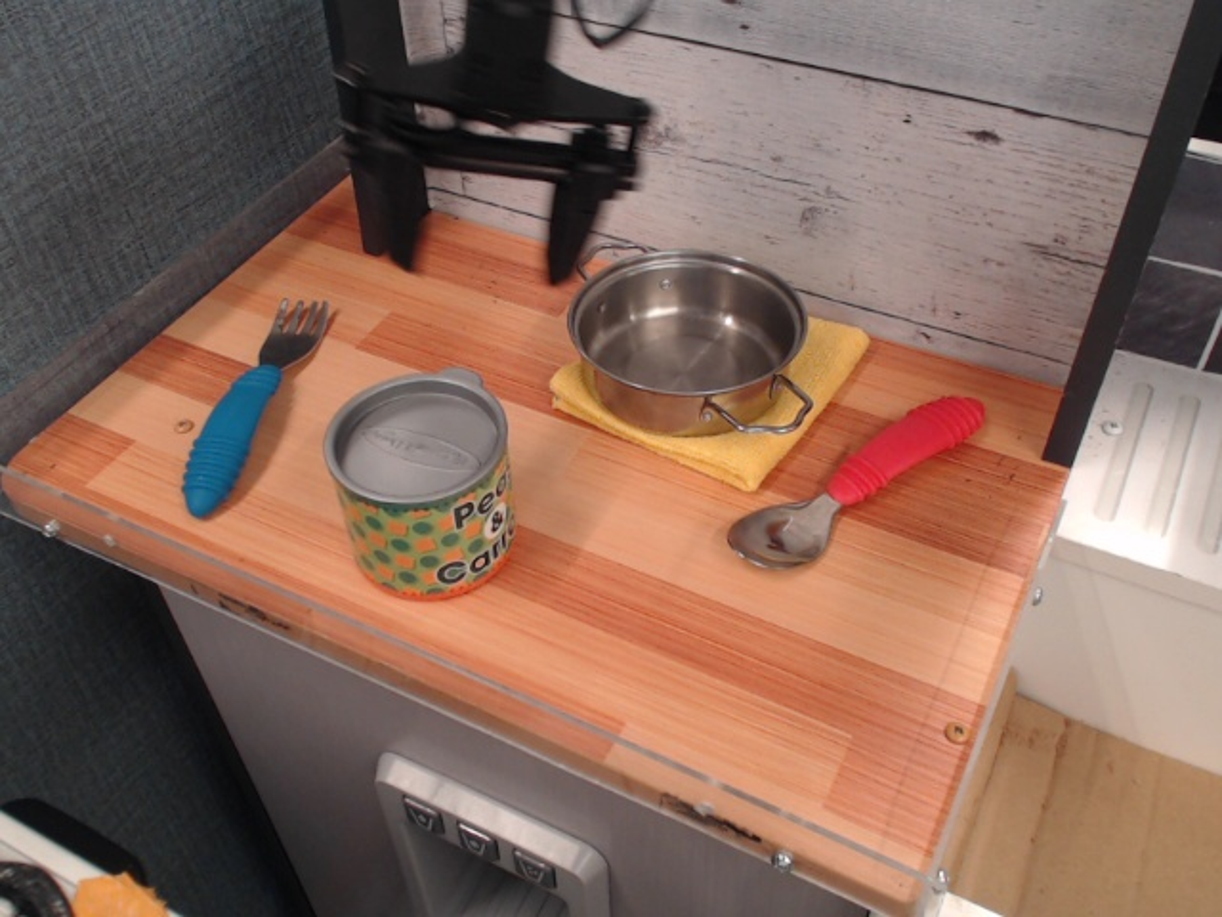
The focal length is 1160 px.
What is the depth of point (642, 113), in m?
0.39
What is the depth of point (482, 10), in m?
0.35
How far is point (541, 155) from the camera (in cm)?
39.3
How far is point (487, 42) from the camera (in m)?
0.36
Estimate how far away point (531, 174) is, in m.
0.40
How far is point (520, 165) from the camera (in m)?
0.40
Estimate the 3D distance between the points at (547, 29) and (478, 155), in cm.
5.2
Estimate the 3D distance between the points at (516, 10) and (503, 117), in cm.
3.4
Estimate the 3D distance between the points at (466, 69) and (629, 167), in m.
0.07
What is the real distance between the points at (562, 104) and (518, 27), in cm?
3.4
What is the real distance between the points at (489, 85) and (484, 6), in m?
0.03
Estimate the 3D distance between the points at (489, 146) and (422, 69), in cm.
3.2
